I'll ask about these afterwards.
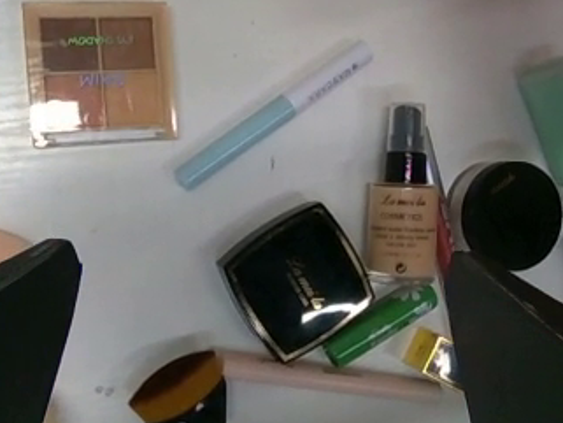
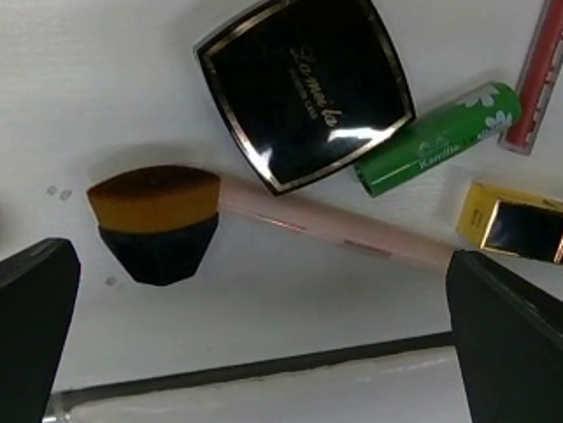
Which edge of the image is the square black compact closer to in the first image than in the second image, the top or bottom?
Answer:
bottom
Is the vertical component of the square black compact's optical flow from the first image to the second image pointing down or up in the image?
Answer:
up
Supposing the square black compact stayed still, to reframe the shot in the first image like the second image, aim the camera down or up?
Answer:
down
